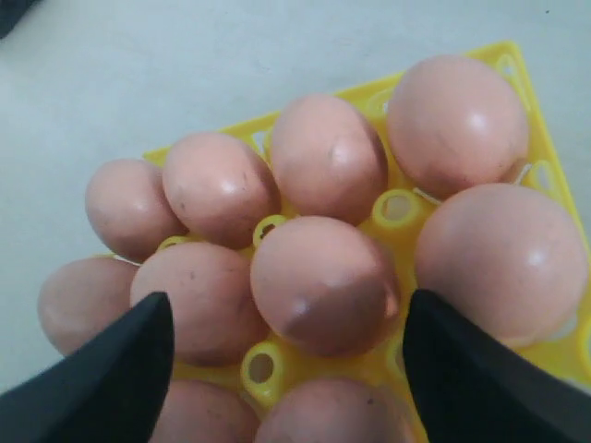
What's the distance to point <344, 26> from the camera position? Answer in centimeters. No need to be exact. 29 cm, roughly.
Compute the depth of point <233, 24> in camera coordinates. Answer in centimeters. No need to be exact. Maybe 35 cm.
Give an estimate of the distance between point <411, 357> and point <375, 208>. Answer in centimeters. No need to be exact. Somewhere around 5 cm.
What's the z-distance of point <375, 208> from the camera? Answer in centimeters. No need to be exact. Its depth is about 16 cm.
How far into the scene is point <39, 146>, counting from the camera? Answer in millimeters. 396 mm, roughly.
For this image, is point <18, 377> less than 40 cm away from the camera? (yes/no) yes
